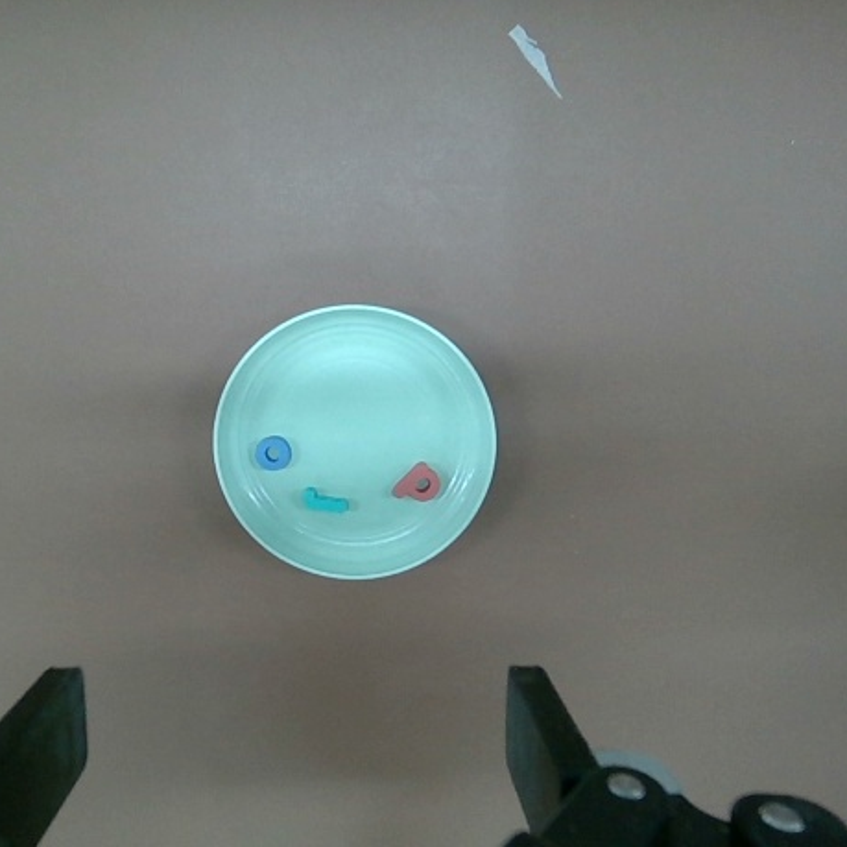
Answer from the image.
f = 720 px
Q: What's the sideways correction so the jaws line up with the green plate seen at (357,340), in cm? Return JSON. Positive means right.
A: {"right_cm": 1.9}
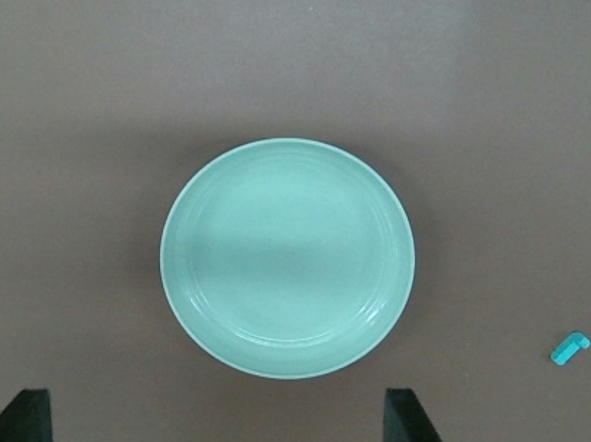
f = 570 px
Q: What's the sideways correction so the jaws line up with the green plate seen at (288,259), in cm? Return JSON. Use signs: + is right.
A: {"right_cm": 3.7}
